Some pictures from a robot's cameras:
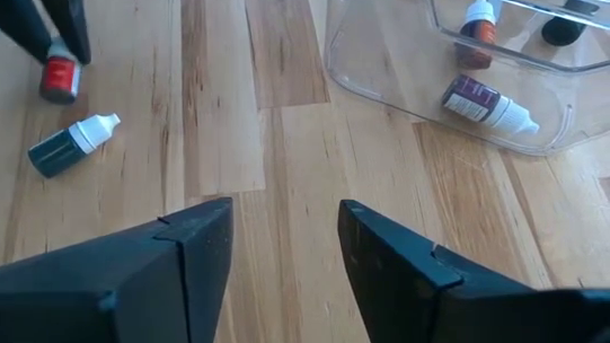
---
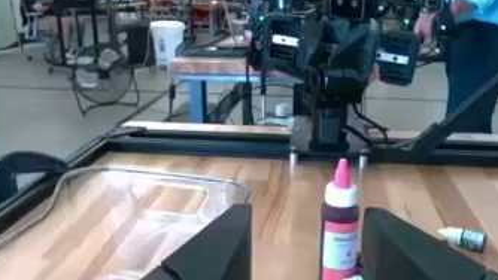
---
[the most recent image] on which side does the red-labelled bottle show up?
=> right
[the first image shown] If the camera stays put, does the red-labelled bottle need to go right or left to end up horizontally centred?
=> right
